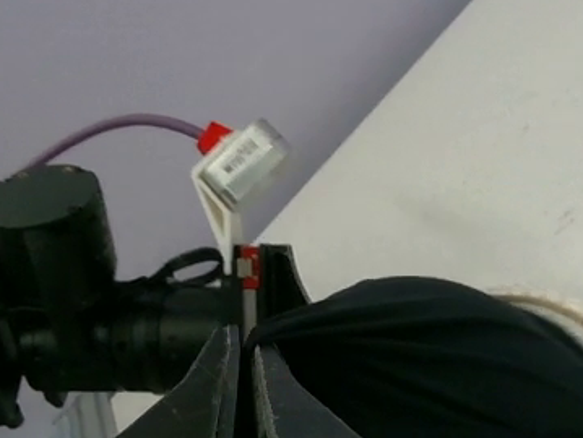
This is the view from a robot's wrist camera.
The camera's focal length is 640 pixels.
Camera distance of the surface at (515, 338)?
0.150 m.

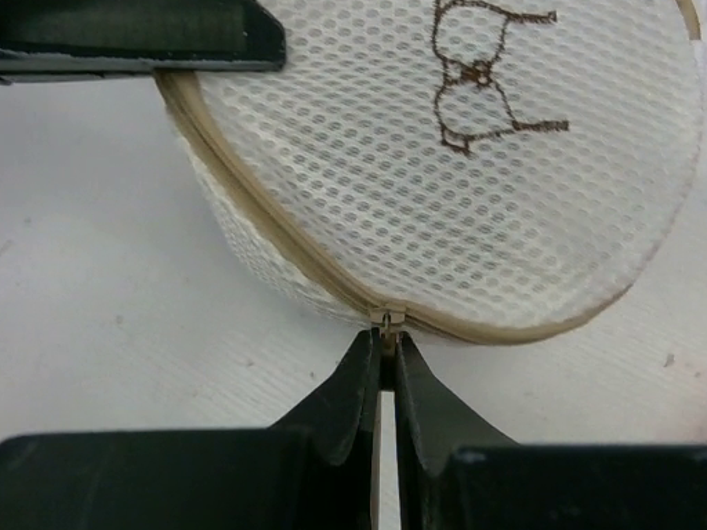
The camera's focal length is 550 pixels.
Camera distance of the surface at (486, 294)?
0.148 m.

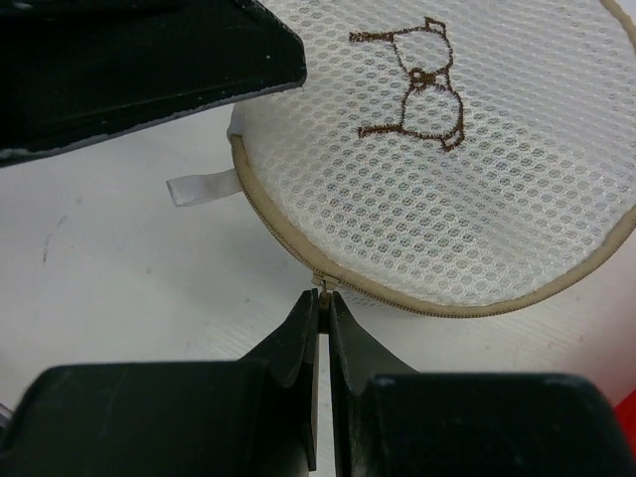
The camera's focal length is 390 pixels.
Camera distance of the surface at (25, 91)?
0.078 m.

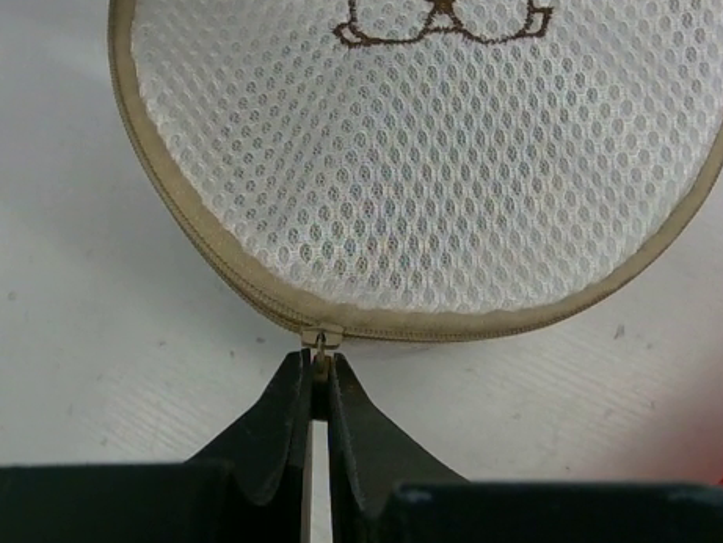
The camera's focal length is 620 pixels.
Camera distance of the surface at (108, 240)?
0.314 m.

